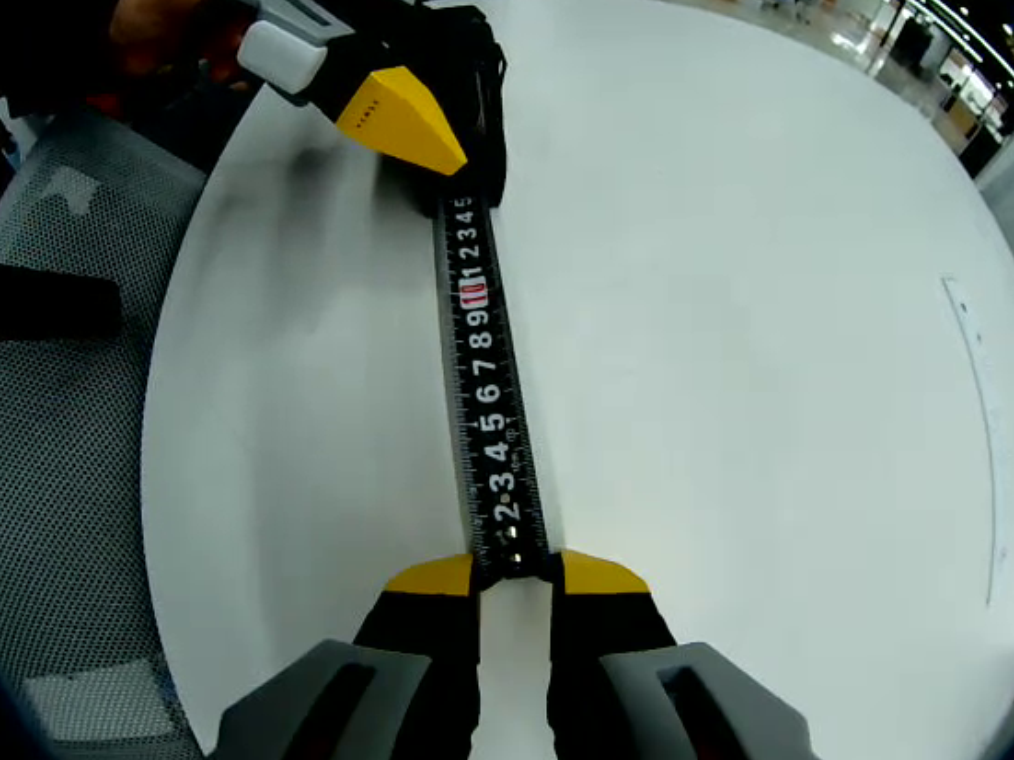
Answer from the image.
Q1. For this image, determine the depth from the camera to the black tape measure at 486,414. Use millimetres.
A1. 121 millimetres

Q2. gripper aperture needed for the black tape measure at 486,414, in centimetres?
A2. 2 centimetres

